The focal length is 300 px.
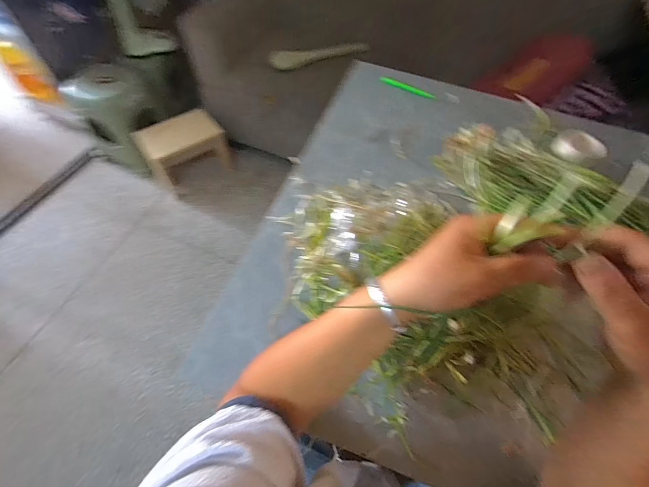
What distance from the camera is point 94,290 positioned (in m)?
1.112

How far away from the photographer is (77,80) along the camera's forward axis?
4.085ft

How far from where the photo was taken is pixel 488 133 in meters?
0.560

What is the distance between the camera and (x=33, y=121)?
1.699 metres

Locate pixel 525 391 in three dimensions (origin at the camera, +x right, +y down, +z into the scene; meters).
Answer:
(0.262, 0.193, 0.395)

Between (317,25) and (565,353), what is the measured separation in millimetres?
1608

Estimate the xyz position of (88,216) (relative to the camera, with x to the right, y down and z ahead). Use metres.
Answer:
(-1.029, -0.119, 1.318)

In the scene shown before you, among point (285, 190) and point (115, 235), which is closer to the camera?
point (285, 190)

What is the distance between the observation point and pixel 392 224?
482 millimetres

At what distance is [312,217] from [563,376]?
42.2cm

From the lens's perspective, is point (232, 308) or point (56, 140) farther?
point (56, 140)

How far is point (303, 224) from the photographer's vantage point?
0.499 metres

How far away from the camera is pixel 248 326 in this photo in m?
0.416

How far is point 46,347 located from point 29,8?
132.6cm

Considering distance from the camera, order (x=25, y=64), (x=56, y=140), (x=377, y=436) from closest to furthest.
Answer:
(x=377, y=436) < (x=25, y=64) < (x=56, y=140)

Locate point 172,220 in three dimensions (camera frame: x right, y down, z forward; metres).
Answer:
(-0.693, -0.105, 1.376)

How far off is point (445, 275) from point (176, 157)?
4.670 feet

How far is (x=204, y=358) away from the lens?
1.283 feet

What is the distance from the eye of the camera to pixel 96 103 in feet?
4.102

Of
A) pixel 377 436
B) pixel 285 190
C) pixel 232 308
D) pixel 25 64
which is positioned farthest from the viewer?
pixel 25 64

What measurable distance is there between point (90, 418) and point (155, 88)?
138.0cm

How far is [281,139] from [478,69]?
0.964m

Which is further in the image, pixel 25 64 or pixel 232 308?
pixel 25 64
